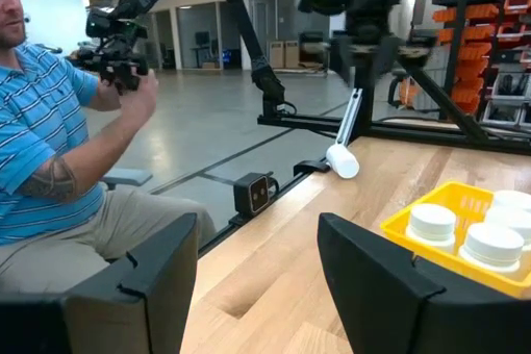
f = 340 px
[request] From the camera's view, which side of the gripper is the pill bottle at pixel 515,219 on, left or right?
[reply] right
[request] Poking the shallow bright-yellow plastic basket at pixel 466,199 so it moves toward the image's vertical centre line: right or left side?
[reply] right
